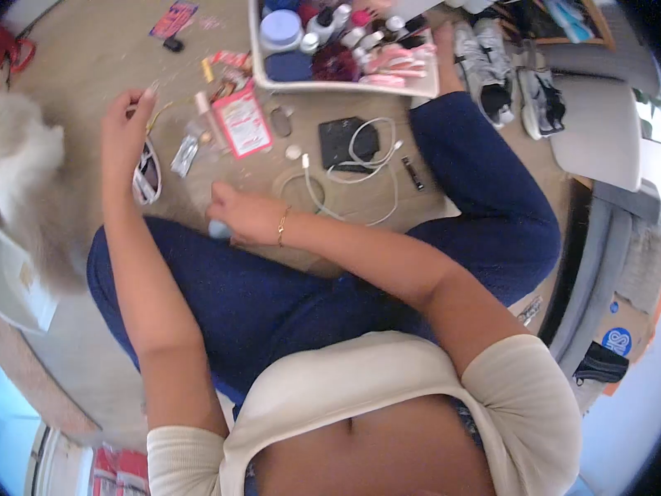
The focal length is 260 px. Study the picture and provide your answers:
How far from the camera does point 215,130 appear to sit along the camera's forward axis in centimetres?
33.2

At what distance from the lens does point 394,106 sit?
1.437ft

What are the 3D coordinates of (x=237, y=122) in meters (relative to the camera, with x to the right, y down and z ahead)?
(-0.142, -0.195, 0.340)

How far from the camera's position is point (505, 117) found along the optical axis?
420 millimetres

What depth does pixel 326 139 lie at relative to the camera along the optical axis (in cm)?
40.2

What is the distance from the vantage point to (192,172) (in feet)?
1.132

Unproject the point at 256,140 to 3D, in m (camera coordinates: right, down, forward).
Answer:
(-0.115, -0.170, 0.363)

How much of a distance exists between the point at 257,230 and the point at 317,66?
9.46 inches

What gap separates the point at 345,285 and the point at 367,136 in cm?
26.4

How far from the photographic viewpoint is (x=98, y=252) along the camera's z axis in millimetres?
230

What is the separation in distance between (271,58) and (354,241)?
26.6 centimetres

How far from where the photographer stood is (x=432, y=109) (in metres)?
0.439

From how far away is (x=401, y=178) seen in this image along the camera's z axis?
18.79 inches

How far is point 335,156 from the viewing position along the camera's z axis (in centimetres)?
41.3

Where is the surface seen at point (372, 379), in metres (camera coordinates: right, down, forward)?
(0.034, 0.101, 0.176)
